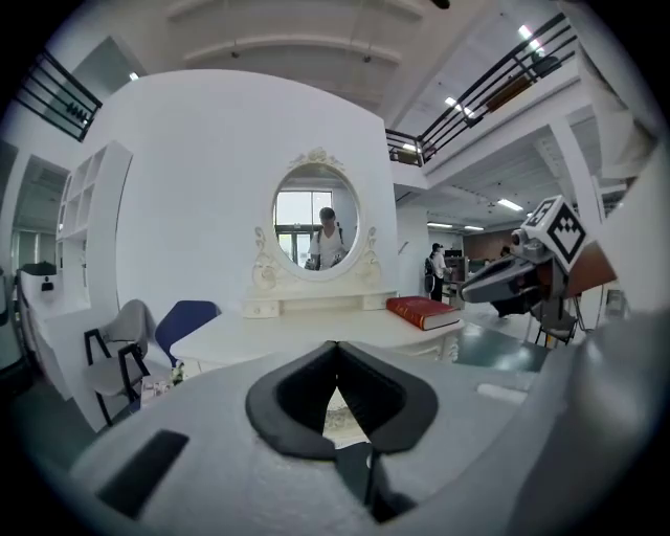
Need depth of the spot at pixel 474,216 from the camera.
[1] 308.8 centimetres [2] 492.5 centimetres
2

Which is closer: the spot at pixel 229,152, the spot at pixel 425,245?
[1] the spot at pixel 425,245 [2] the spot at pixel 229,152
2

What is the true 3D distance from the spot at pixel 425,245 to the spot at pixel 237,178?
[1] 158.4 centimetres [2] 279.4 centimetres [3] 89.8 centimetres [4] 492.9 centimetres
4

does the spot at pixel 339,232 sit closer to the lens than the spot at pixel 422,262 does
[1] No [2] Yes
2

What is the Euclidean distance between the spot at pixel 308,270 and the spot at pixel 229,152?
[1] 82.7 centimetres [2] 146.5 centimetres
1

If I'm looking through this camera, how far away is the spot at pixel 237,178?
[1] 41.4 centimetres [2] 70.3 centimetres
2

I'd like the distance from the camera to the spot at pixel 308,270.
[1] 78.1 centimetres [2] 120.8 centimetres
1

how far is the spot at pixel 422,262 from the spot at pixel 339,232 in real life
[1] 255.9 centimetres [2] 434.6 centimetres [3] 88.7 centimetres [4] 150.7 centimetres
2

